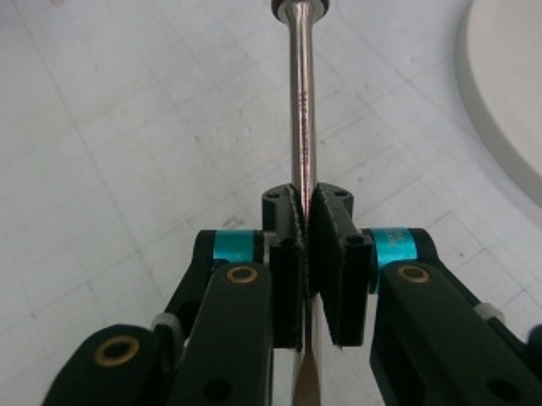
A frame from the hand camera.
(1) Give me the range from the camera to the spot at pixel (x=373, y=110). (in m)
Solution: 0.178 metres.
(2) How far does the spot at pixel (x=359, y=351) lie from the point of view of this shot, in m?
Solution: 0.132 metres.
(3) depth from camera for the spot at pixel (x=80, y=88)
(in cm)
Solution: 19.4 centimetres.
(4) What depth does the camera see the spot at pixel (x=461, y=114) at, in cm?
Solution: 17.4 centimetres.
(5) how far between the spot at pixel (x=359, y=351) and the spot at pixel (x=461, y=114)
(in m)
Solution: 0.119 metres.
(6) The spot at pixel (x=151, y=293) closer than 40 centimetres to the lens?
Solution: Yep.
